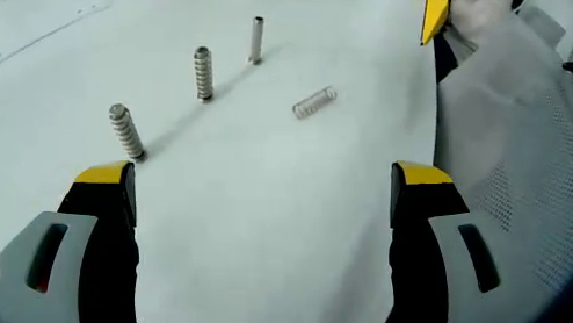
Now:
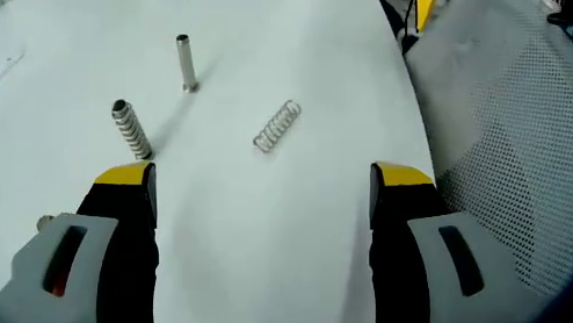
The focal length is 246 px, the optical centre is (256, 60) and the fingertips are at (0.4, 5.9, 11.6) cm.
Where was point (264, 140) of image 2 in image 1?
[302, 110]
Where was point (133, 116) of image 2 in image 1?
[209, 63]
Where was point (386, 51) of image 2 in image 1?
[422, 71]
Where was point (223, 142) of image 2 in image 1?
[270, 104]
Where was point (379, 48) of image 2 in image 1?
[418, 67]
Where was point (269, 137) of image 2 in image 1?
[306, 109]
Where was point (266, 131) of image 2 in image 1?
[304, 104]
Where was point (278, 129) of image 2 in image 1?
[315, 105]
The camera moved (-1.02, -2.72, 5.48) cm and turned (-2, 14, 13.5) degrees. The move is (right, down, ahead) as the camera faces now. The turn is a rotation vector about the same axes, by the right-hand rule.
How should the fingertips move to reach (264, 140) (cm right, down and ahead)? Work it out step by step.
Match in image 1: (302, 110)
Lens distortion: small
Corrected for the turn = (302, 110) rotated by (2, -14, -13.5) degrees = (251, 95)
Shift in y = 95 − 140 = -45 px
Pixels from centre = 95 − 60 = 35 px
Depth = (focal length × move down − pixels from centre × move ahead) ÷ shift = (246 × (-2.72) − 35 × 5.48) ÷ (-45) = (-669.12 − 191.8) ÷ (-45) = -860.92 ÷ (-45) = 19.1 cm
Right of the camera ≈ 0.7 cm
Down from the camera ≈ 6.5 cm
Offset = (right, down, depth) − fingertips = (0.7, 6.5, 19.1) − (0.4, 5.9, 11.6) = (0.3, 0.6, 7.5) cm
Between the fingers? no
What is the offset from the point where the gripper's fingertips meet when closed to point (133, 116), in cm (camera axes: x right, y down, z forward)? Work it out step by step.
Match in image 1: (209, 63)
Lens distortion: too large to triangulate
Depth by eye ≈ 14.7 cm
Right of the camera ≈ -8.2 cm
Down from the camera ≈ 3.8 cm
Offset = (right, down, depth) − fingertips = (-8.2, 3.8, 14.7) − (0.4, 5.9, 11.6) = (-8.6, -2.1, 3.1) cm
Between the fingers? no
